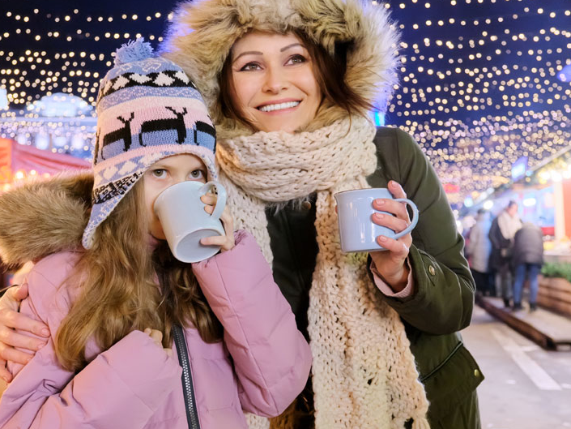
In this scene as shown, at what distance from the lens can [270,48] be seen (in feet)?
5.10

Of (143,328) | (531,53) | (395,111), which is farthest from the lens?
(395,111)

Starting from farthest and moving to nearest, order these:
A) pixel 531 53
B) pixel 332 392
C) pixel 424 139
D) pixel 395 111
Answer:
1. pixel 424 139
2. pixel 395 111
3. pixel 531 53
4. pixel 332 392

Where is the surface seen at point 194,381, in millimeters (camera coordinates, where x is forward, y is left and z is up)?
(1238, 189, -347)

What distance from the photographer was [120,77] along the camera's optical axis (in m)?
1.37

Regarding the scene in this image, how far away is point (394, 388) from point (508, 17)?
13022 millimetres

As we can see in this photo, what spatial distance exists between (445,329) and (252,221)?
529mm

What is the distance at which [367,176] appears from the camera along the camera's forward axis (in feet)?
4.93

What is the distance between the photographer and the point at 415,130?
1005 inches

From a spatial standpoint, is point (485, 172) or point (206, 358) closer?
point (206, 358)

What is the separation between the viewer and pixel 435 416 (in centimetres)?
145

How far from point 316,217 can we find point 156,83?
1.66 feet

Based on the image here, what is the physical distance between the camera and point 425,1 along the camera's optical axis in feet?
41.8

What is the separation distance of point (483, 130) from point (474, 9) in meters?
13.9

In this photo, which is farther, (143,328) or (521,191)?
(521,191)

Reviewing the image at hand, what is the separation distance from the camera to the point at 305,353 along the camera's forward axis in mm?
1323

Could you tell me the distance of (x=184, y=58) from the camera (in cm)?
156

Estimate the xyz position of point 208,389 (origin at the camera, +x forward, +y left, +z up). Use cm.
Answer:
(125, 16, -37)

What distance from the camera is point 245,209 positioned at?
4.99 ft

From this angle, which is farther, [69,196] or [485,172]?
[485,172]

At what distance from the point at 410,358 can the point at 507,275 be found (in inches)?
388

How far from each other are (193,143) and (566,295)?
920 cm

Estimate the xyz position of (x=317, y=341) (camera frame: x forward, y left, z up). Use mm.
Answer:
(1459, -77, -310)
